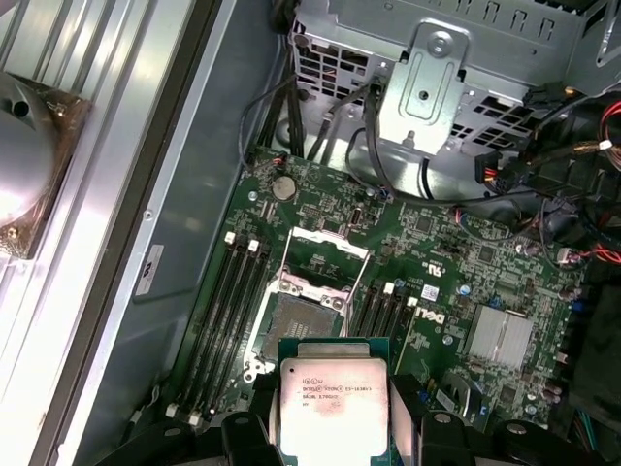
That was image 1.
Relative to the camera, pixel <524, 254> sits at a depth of 32.4 cm.
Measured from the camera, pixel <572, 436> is 29.6 cm away.
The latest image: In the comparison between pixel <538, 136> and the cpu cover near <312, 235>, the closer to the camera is pixel <538, 136>.
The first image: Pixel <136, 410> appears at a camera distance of 28.3 cm.
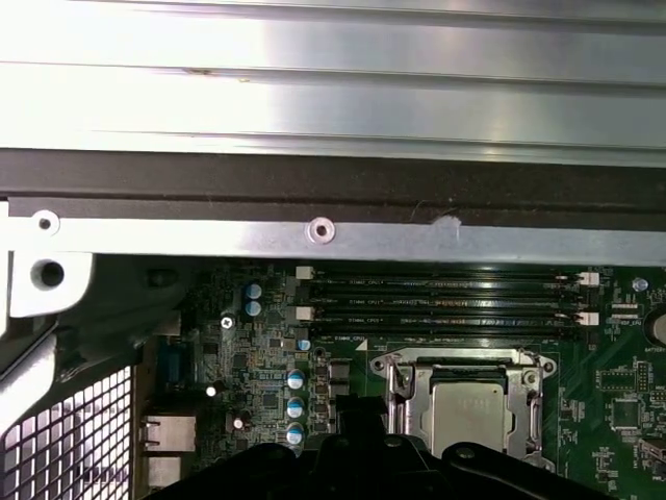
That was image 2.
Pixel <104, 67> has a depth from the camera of 24.5 cm.
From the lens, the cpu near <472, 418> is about 21.6 cm away.
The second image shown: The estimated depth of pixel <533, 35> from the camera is 25.2 cm.
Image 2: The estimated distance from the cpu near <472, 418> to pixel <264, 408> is 11.1 cm.
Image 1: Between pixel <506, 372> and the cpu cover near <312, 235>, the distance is 19.9 cm.
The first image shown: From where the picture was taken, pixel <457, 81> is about 25.1 cm away.
